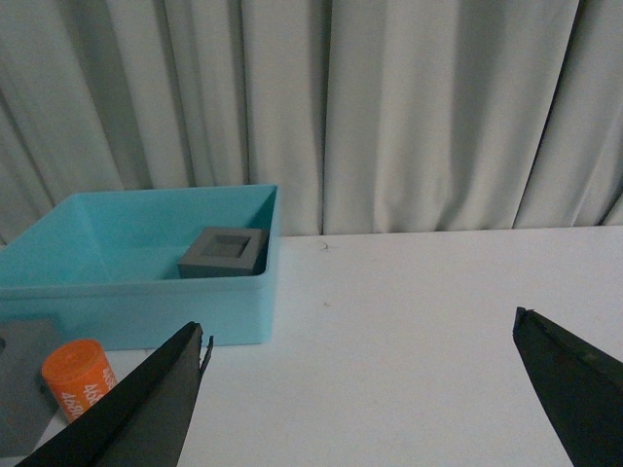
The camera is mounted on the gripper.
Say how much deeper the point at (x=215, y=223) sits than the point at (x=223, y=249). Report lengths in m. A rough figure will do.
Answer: ~0.13 m
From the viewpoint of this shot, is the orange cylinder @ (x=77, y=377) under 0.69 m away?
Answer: Yes
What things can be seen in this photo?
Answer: Teal bin, grey blocks, orange cylinder, white tabletop, pale curtain, black gripper fingers
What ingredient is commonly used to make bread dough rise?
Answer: Yeast
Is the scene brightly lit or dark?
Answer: The scene is evenly and fairly brightly lit.
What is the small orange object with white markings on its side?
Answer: It is an orange cylinder that looks like a small bottle or container.
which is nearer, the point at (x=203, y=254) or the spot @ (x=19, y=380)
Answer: The spot @ (x=19, y=380)
